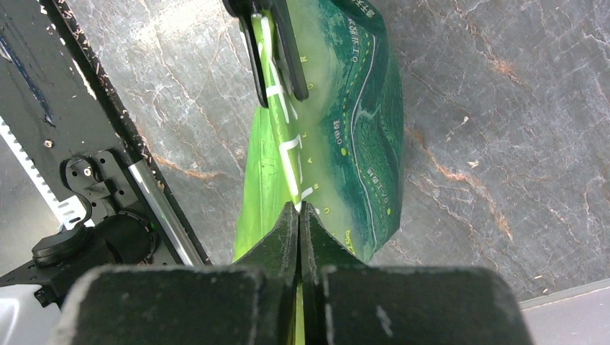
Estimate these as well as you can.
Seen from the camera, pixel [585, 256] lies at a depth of 34.0 centimeters.
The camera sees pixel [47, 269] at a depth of 23.3 centimeters.
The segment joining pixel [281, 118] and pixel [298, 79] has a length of 2.0 centimeters.
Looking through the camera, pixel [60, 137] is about 34.5 centimeters away.
